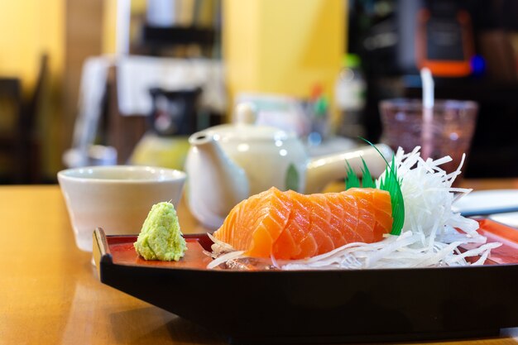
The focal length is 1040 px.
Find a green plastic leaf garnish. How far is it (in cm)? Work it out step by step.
Location: (384, 185)
Edge pixels: (361, 138), (404, 222)
Apparent size = √((404 - 361)² + (222 - 138)²) = 94 px
Actual size ≈ 5.5 cm
Distance = focal length × actual size / apparent size = 1040 × 5.5 / 94 = 60.9 cm
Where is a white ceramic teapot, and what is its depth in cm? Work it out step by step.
Location: (258, 165)
Edge pixels: (187, 171), (390, 153)
Apparent size = √((390 - 187)² + (171 - 153)²) = 204 px
Actual size ≈ 16.1 cm
Distance = focal length × actual size / apparent size = 1040 × 16.1 / 204 = 82.1 cm
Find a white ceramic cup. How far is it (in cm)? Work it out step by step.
Location: (116, 197)
Edge pixels: (68, 208), (184, 182)
Apparent size = √((184 - 68)² + (208 - 182)²) = 119 px
Actual size ≈ 7.9 cm
Distance = focal length × actual size / apparent size = 1040 × 7.9 / 119 = 69.0 cm
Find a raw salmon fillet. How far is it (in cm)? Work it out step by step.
Location: (306, 222)
Edge pixels: (213, 233), (390, 213)
Apparent size = √((390 - 213)² + (233 - 213)²) = 178 px
Actual size ≈ 9.9 cm
Distance = focal length × actual size / apparent size = 1040 × 9.9 / 178 = 57.8 cm
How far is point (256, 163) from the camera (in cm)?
81.3
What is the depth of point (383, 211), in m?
0.59
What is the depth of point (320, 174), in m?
0.84
